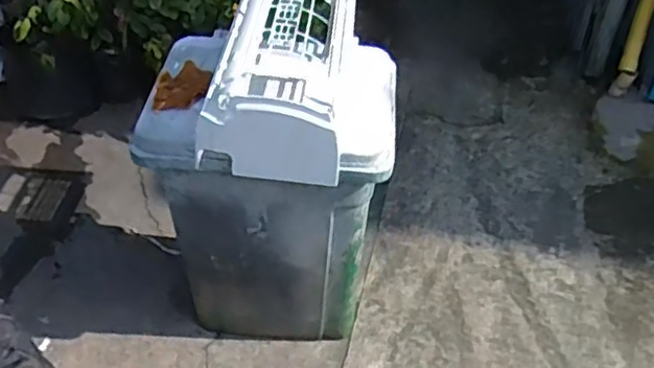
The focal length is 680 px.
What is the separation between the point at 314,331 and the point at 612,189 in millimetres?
1085

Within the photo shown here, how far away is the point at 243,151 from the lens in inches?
44.25

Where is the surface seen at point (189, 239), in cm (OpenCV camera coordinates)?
(-30.5, 12.4, 149.9)

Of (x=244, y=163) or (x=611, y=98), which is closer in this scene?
(x=244, y=163)

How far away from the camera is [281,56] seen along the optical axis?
1174 mm

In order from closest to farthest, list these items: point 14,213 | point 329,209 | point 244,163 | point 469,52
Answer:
point 244,163, point 329,209, point 14,213, point 469,52

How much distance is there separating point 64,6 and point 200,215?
0.97m

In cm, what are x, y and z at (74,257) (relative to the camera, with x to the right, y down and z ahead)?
(-71.2, 20.8, 190.6)

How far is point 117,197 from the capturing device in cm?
209.6

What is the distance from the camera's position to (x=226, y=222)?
1421 mm

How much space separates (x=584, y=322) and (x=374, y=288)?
1.809ft

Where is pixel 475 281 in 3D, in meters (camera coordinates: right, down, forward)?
(0.410, 0.269, 1.861)

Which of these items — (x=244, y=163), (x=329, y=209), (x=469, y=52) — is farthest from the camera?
(x=469, y=52)

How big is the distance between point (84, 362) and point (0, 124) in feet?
3.32

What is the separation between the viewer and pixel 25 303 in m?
1.76

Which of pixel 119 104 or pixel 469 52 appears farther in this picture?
pixel 469 52

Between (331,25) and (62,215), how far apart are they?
1.18m

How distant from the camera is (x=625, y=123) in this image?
2330mm

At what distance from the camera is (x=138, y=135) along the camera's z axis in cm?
130.2

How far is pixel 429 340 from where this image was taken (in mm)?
1727

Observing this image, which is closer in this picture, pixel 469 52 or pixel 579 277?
pixel 579 277

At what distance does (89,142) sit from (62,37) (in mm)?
359

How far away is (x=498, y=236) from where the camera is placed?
6.474ft
